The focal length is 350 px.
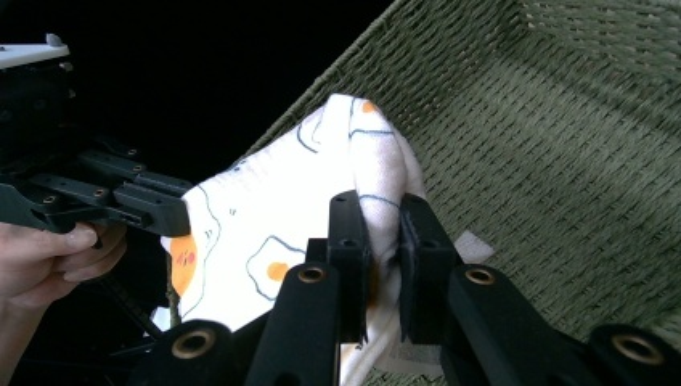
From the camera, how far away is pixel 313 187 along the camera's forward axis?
5.89 inches

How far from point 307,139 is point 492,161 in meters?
0.185

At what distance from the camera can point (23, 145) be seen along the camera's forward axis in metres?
0.201

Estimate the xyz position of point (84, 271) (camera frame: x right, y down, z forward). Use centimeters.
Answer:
(-17.3, 5.3, 23.5)

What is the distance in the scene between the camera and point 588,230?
227 mm

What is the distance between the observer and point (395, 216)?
0.095m

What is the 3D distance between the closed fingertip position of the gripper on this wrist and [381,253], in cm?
2.3

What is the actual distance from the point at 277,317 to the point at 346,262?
0.074ft

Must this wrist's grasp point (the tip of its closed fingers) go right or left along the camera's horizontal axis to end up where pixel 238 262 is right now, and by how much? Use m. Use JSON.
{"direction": "left", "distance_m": 0.051}

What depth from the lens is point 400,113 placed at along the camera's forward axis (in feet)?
1.103

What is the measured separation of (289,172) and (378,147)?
60 mm

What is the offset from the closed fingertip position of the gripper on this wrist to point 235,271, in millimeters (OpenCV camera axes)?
(-51, 25, 29)

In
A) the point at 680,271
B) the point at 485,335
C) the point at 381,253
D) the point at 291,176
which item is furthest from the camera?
the point at 680,271

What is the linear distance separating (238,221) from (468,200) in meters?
0.197

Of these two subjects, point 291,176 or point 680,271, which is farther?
point 680,271

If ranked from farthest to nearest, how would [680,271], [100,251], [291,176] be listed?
[100,251] > [680,271] > [291,176]

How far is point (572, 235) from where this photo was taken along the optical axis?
0.231 m

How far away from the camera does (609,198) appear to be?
0.749 feet

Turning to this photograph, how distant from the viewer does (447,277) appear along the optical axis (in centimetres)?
7.6

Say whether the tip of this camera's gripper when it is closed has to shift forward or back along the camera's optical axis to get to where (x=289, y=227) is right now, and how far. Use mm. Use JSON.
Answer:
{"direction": "forward", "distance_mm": 26}

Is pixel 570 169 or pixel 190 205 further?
pixel 570 169

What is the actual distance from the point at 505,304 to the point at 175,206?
16.4cm

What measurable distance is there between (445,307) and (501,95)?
291 millimetres

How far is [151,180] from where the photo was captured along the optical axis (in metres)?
0.196

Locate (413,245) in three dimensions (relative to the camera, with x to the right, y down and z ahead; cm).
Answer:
(1.7, 1.2, 7.9)

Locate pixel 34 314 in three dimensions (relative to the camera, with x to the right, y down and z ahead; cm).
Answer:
(-22.4, 8.9, 25.5)

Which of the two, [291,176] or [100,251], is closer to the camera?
[291,176]
